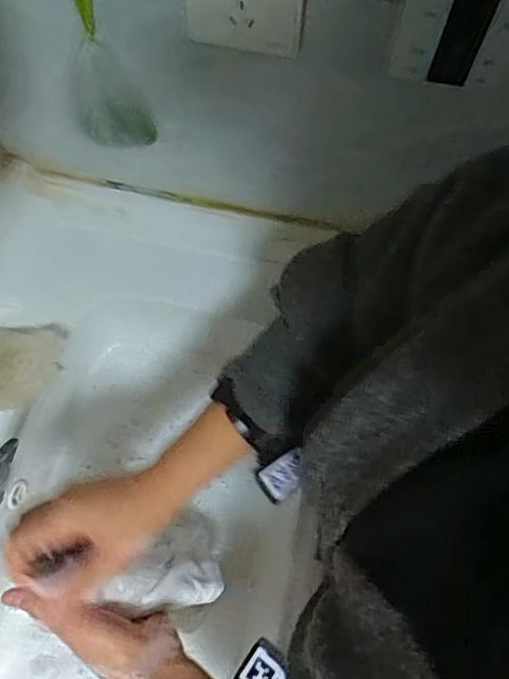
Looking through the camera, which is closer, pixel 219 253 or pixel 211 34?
pixel 211 34

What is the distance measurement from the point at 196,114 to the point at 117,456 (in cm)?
39.5

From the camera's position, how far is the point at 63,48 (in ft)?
1.520

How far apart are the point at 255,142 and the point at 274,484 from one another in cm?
33.2

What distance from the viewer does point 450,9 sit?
344 millimetres

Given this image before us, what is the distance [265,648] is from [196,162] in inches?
18.34

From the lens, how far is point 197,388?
694mm

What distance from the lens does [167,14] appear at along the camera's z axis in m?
0.413

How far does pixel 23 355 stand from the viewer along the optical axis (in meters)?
0.589

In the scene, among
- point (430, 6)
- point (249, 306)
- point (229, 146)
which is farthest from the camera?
point (249, 306)

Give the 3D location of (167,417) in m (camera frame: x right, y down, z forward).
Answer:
(-0.104, 0.093, 0.677)

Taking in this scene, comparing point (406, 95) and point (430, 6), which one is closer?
point (430, 6)

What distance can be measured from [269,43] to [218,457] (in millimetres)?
321

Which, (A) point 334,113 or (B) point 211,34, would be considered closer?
(B) point 211,34

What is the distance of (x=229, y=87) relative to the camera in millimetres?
480

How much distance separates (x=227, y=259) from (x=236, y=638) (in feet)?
1.353

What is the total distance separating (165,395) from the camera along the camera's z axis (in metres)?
0.710

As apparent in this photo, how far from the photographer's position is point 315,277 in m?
0.412

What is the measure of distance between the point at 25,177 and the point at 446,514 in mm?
608

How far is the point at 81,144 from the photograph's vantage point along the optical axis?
1.957 feet

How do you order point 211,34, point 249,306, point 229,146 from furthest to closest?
point 249,306
point 229,146
point 211,34

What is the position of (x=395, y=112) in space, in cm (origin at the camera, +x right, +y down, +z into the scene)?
(11.5, -18.5, 44.4)

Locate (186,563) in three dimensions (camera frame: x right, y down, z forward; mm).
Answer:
(-62, 203, 521)
